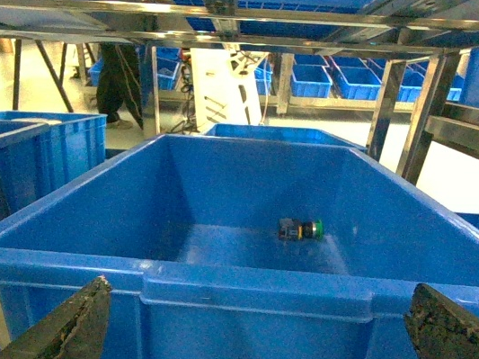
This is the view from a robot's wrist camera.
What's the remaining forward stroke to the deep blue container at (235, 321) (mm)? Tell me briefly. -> Approximately 72 mm.
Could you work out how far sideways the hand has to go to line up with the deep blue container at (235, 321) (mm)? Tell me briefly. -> Close to 5 mm left.
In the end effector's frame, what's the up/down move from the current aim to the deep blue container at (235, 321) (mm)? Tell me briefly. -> 90 mm down in the tool frame.
